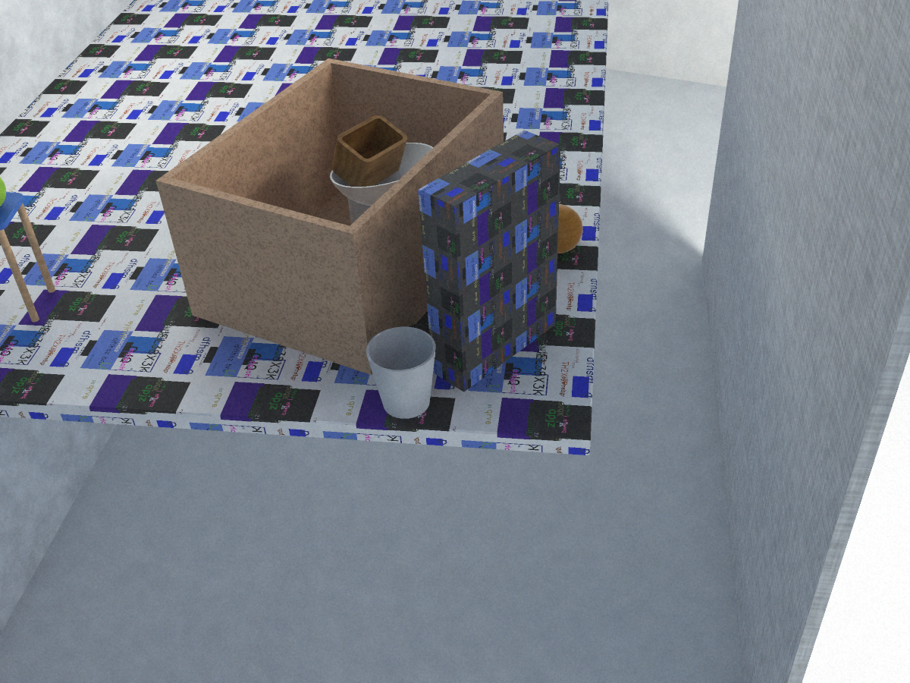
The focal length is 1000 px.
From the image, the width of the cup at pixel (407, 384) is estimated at seven centimetres.
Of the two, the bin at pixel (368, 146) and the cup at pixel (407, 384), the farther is the bin.
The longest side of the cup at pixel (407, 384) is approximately eleven centimetres.
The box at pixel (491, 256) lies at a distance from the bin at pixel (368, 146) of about thirty-eight centimetres.
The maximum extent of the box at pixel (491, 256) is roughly twenty-nine centimetres.
